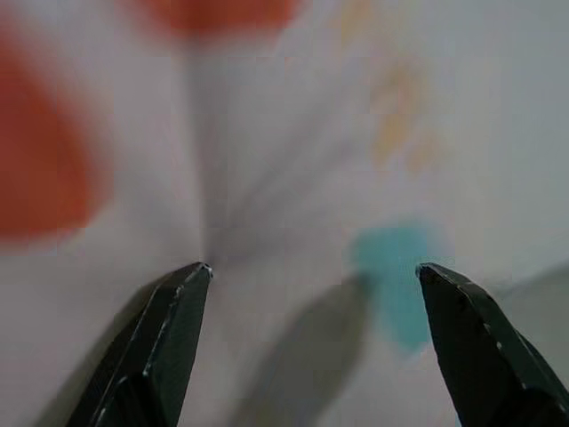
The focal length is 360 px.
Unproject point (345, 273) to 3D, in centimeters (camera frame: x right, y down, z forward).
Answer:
(2.0, 2.1, 12.2)

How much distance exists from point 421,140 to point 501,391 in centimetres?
9.1

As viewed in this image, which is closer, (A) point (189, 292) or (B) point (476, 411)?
(B) point (476, 411)

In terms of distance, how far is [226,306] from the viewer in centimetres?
10.1

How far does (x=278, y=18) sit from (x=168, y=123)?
1.86 inches

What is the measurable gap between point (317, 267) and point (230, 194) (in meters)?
0.037

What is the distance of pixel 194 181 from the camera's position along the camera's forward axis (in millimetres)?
114

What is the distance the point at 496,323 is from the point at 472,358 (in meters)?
0.010

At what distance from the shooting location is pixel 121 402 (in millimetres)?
66

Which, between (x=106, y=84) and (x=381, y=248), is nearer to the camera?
(x=106, y=84)

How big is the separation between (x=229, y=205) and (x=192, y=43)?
4.6cm

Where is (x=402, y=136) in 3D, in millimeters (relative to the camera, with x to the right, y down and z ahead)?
(43, -27, 133)

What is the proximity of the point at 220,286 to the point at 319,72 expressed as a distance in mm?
73

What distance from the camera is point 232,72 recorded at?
0.345 ft

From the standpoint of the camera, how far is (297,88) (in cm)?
11.3

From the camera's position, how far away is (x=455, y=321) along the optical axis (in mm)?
90

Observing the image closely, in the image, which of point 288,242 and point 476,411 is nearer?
point 476,411

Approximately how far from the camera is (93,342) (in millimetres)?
92

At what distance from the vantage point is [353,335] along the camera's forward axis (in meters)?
0.123

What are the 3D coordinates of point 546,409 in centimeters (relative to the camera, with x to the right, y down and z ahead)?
(4.7, 3.6, 6.5)

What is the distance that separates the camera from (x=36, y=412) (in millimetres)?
68
